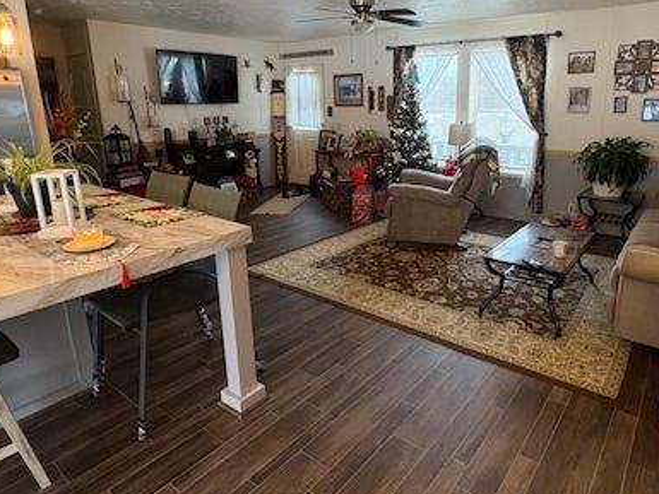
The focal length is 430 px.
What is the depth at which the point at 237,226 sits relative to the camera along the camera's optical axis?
1.97 metres

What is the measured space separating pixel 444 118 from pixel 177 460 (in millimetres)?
4639

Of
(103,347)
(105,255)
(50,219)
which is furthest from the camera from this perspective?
(103,347)

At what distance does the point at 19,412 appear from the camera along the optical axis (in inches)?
90.5

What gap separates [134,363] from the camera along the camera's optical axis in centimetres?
268

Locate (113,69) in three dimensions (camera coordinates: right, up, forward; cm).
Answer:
(-252, 217, 537)

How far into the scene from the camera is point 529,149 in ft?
15.3

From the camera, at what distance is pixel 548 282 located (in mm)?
2751

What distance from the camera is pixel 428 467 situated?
71.6 inches

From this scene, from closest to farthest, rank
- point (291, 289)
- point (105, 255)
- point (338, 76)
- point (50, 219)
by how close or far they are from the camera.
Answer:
point (105, 255) < point (50, 219) < point (291, 289) < point (338, 76)

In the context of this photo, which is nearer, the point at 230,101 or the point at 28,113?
the point at 28,113

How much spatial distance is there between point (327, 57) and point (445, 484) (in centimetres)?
592

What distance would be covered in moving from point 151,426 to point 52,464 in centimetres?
36

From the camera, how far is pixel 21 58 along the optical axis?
3.77 m

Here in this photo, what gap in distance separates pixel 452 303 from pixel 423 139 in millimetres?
2930

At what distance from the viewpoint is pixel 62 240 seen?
187 centimetres

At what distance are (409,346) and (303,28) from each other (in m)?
4.43

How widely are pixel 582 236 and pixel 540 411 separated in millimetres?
1450

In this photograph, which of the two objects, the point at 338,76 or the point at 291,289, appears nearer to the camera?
the point at 291,289

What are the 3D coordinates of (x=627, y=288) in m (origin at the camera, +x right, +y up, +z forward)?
(1.69, -0.23, 2.26)

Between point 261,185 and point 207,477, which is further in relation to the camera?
point 261,185

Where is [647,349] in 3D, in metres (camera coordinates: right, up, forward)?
(1.89, -0.60, 2.38)

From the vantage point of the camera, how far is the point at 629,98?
12.6 feet
